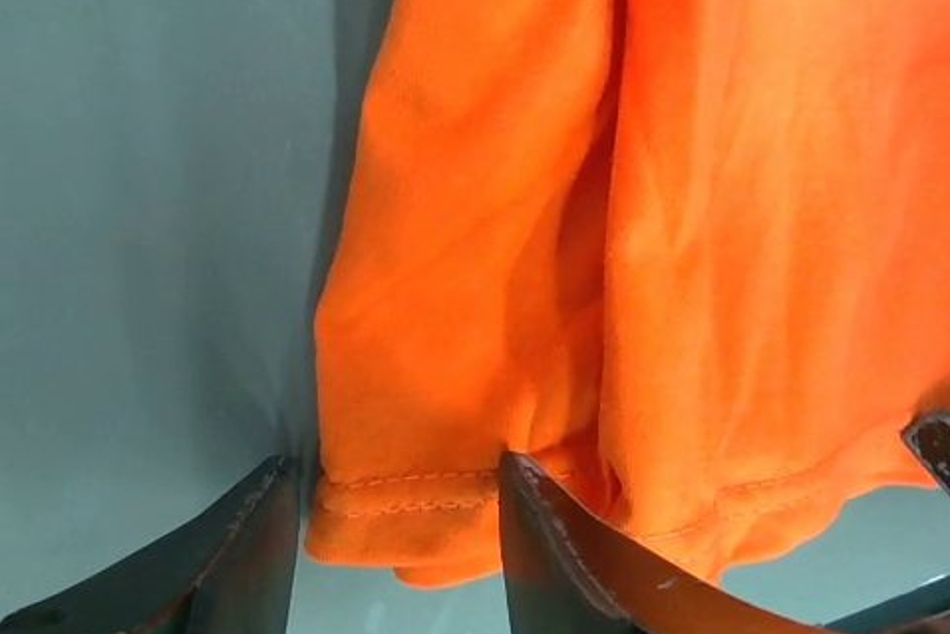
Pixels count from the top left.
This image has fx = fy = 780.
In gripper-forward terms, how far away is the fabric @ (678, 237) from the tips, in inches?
0.8 in
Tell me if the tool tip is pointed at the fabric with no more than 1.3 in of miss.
Nope
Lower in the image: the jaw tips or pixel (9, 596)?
Pixel (9, 596)
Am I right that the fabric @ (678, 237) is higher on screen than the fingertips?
Yep
